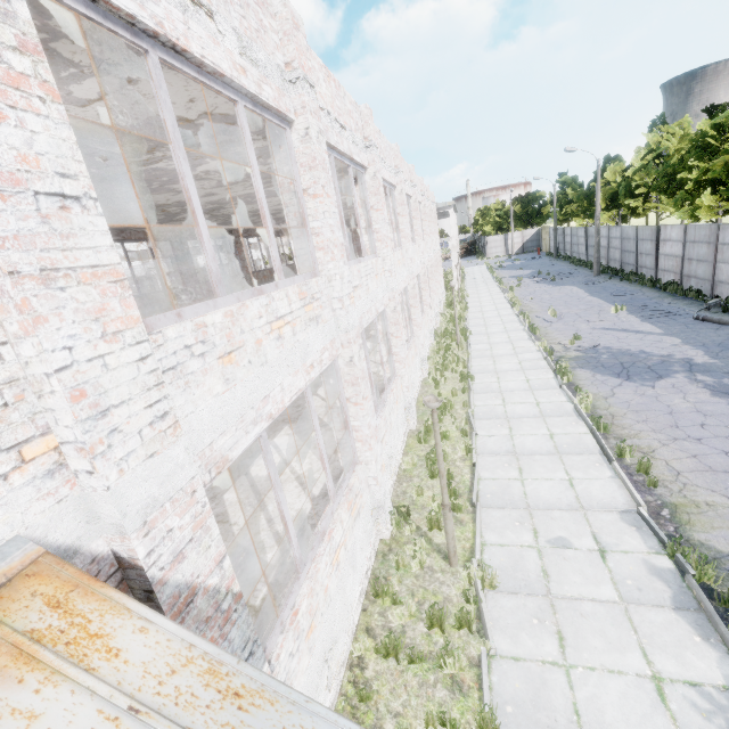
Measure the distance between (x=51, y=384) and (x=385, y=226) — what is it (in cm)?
911

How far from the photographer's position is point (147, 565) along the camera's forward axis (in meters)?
2.18

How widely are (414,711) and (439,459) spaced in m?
3.23

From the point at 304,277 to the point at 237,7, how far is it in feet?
9.96

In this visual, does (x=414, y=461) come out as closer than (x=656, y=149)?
Yes

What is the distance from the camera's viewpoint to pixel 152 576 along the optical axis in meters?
2.21

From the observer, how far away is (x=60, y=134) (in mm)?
1914

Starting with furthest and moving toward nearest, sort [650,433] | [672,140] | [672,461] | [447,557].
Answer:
1. [672,140]
2. [650,433]
3. [672,461]
4. [447,557]

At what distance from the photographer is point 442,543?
23.5 feet

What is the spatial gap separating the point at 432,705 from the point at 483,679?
29.3 inches

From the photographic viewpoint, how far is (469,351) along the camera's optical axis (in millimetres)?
17922

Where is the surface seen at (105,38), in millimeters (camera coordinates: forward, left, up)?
(3312, 2355, 2966)

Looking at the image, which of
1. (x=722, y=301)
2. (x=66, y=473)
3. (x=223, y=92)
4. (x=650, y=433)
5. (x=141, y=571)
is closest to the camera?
(x=66, y=473)

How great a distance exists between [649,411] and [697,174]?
23.8 meters

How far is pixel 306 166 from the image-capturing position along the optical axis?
5445mm

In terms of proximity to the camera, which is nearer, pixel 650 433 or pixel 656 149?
pixel 650 433

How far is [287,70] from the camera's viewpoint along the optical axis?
200 inches

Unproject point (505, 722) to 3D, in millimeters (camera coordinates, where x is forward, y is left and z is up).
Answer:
(4434, -1711, -4357)

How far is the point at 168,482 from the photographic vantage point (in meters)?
2.38

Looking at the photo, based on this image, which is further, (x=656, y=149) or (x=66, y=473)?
(x=656, y=149)

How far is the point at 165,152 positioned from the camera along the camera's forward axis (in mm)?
6453

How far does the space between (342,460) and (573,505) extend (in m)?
4.86

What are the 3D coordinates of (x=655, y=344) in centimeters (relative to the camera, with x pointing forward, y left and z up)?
(1472, -1175, 80)
